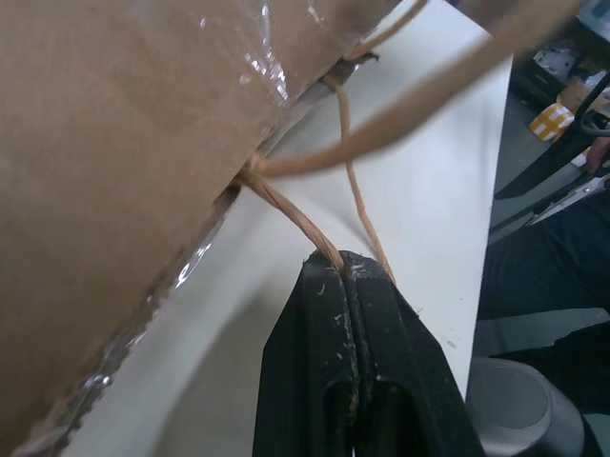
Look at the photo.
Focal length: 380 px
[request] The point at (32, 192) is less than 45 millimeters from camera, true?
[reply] No
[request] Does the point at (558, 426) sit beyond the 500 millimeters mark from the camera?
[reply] No
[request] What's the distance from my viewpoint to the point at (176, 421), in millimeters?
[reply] 91 millimeters
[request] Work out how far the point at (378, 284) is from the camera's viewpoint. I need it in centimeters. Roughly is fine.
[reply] 8 centimeters
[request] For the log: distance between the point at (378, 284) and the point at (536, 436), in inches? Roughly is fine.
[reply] 13 inches
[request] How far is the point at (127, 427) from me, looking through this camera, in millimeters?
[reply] 86 millimeters
